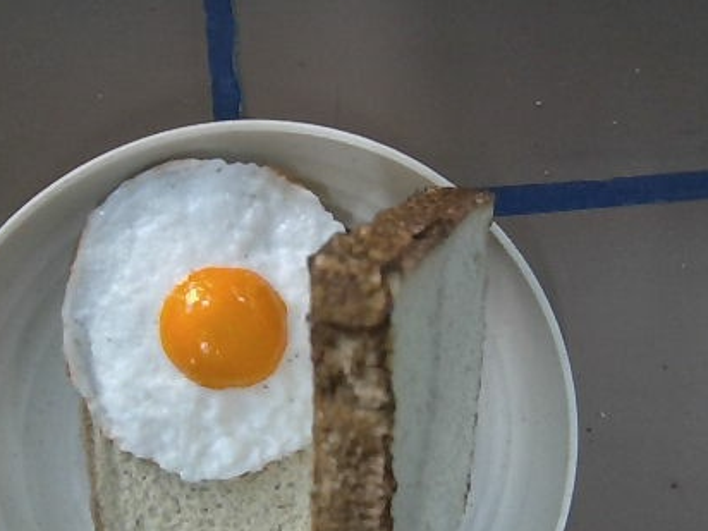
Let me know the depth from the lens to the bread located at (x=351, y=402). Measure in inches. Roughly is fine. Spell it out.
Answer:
six inches
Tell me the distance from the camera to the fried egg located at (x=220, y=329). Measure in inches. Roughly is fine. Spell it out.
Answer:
nine inches
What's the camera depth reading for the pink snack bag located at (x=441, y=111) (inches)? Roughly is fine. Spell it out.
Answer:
pink snack bag not found
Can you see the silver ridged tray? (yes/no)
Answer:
no
